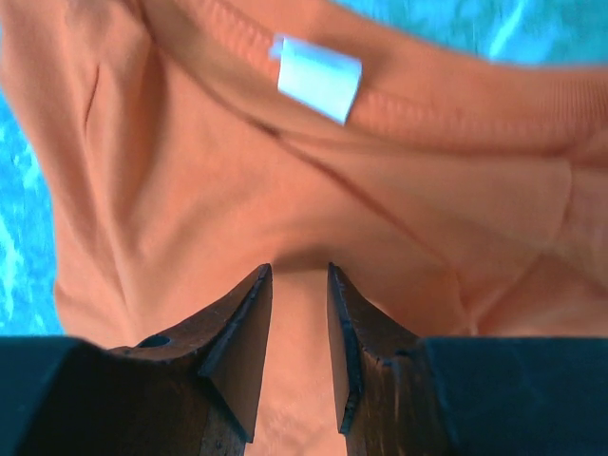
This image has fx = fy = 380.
The horizontal offset in the image from the tool tip to the orange cloth seen at (457, 197) is 54 millimetres right.
The approach-axis offset between the TCP and the orange cloth seen at (457, 197) is 6 millimetres.
